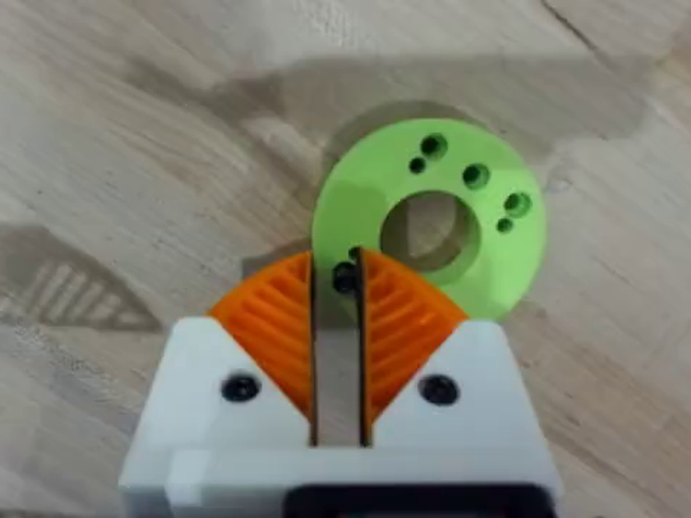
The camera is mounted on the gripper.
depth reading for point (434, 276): 21.8 centimetres
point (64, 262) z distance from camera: 21.7 centimetres
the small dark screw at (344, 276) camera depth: 20.2 centimetres
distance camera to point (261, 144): 20.8 centimetres
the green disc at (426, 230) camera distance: 21.9 centimetres
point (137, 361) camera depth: 23.0 centimetres
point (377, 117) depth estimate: 20.7 centimetres
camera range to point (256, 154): 20.9 centimetres
